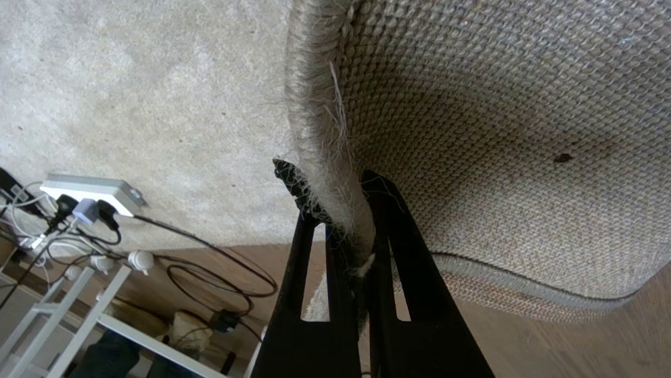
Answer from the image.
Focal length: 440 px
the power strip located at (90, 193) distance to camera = 0.670 metres
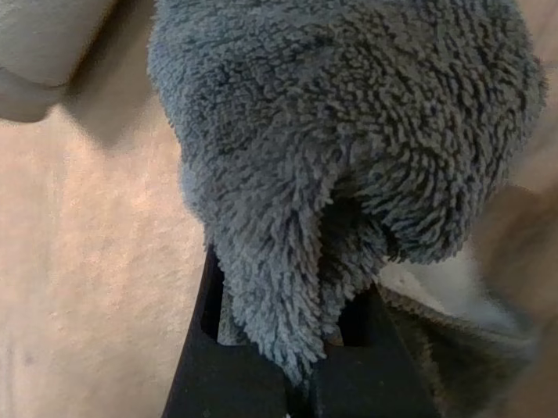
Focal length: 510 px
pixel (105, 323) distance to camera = 0.362 metres
